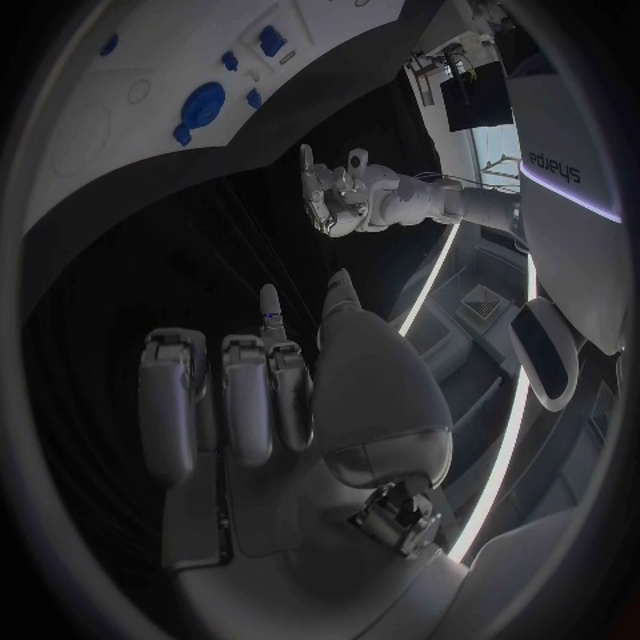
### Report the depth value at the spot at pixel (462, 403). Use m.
1.722 metres

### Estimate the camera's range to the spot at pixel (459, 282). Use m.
2.558 metres

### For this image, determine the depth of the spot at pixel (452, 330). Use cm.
230.6 centimetres

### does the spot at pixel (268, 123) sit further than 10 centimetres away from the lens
Yes

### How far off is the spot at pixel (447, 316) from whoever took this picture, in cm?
246.7 centimetres

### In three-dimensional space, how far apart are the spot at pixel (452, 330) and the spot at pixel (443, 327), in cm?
15.9 centimetres

